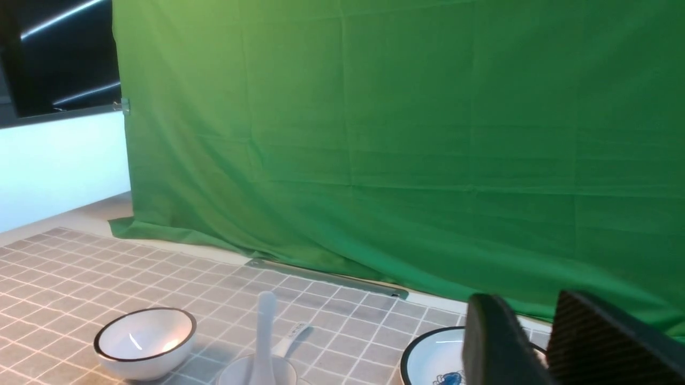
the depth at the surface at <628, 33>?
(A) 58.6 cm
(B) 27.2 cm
A
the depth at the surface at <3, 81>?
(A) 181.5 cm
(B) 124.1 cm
B
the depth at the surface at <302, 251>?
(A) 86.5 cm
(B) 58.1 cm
A
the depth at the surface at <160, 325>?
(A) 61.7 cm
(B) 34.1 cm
A
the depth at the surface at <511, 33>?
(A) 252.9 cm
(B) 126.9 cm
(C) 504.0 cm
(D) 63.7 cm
D
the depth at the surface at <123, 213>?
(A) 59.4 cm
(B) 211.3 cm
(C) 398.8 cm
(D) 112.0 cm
D
